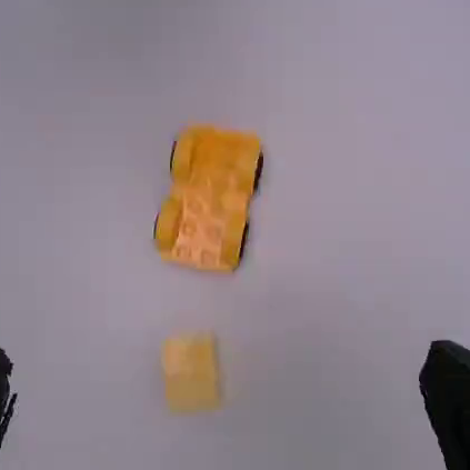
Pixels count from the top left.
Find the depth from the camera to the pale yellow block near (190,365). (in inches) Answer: 10.6 inches
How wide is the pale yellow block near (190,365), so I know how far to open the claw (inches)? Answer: 1.4 inches
